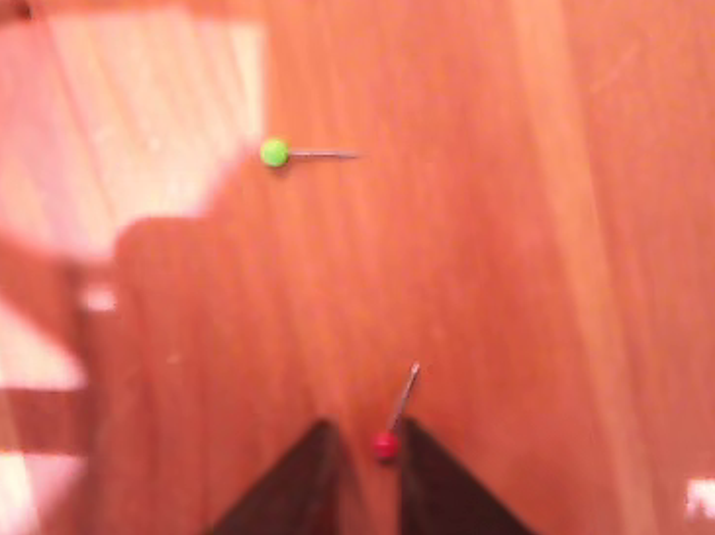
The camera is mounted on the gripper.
What's the distance to the pine table at (594, 79) from the camera position in centimeters? Leave out the unit. Answer: 12.5
Tell me the distance between the camera and pixel (361, 404). Answer in centimeters. Leave out the unit. Answer: 13.4
Let me know the depth of pixel (365, 467). Answer in centimeters. Leave out the unit. Answer: 13.5
depth of pixel (32, 355)
Answer in centimeters. Leave out the unit. Answer: 13.6
Looking at this photo, what's the depth of pixel (320, 324) in centimeters? Leave out the unit. Answer: 13.2
